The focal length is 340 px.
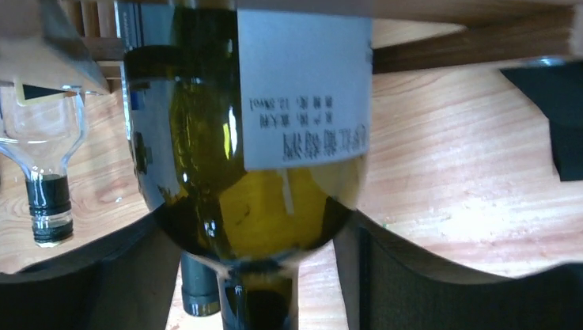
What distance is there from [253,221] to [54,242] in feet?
0.857

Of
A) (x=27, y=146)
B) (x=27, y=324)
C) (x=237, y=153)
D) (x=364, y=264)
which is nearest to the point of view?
(x=27, y=324)

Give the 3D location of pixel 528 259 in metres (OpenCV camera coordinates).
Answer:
(0.156, 0.063, 0.233)

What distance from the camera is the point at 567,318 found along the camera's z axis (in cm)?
3.6

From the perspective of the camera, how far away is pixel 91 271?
0.070 metres

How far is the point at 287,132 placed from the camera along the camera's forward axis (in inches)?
3.03

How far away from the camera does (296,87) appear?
2.96 inches

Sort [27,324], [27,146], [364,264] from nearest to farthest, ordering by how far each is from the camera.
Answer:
[27,324] → [364,264] → [27,146]

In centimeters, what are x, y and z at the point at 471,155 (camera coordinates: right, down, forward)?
(11.9, -0.6, 23.1)

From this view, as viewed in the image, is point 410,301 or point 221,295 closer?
point 410,301

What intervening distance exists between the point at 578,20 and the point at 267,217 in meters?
0.074

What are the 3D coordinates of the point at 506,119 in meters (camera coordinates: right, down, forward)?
(0.136, -0.029, 0.221)

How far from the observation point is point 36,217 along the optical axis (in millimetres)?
257

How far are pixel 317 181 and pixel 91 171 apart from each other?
13.54 inches

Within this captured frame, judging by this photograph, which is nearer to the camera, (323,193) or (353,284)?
(323,193)

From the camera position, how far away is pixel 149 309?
0.334ft

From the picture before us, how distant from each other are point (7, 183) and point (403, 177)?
460mm

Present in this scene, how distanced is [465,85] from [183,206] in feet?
0.682

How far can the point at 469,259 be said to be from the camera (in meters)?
0.244

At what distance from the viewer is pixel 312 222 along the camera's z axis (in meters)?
0.087

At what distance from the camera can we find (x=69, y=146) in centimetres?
25.3

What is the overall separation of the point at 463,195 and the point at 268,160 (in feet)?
0.664
